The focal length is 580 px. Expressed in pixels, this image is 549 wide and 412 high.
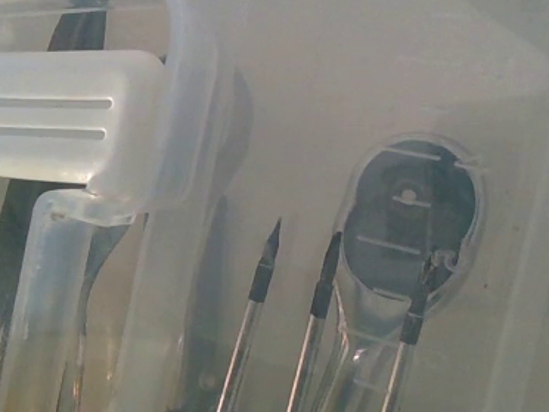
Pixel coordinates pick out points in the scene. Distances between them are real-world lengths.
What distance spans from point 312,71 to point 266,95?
0.017 meters

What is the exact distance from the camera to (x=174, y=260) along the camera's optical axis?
0.188 m

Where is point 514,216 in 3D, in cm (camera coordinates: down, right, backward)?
(0.3, 7.0, -16.9)

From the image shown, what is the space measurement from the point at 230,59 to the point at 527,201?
0.345 ft

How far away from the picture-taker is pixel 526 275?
16.7 cm

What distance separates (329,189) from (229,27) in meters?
0.067

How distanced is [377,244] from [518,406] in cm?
6.0

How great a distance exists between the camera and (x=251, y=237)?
194 millimetres

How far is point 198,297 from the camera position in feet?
0.643

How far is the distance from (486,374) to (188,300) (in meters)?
0.094

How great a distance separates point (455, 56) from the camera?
0.175 m

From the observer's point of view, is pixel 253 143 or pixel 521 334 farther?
pixel 253 143

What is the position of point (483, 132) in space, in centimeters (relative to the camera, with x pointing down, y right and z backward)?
(-2.2, 6.2, -17.2)

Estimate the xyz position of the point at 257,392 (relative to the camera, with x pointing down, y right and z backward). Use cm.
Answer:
(6.0, -0.6, -19.3)

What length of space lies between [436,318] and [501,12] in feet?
0.306

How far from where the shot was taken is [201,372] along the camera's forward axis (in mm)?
191

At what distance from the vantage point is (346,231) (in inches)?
7.21

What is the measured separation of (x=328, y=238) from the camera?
7.31 inches

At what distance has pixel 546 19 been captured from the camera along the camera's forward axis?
16.6 cm

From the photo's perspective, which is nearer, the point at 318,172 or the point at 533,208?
the point at 533,208
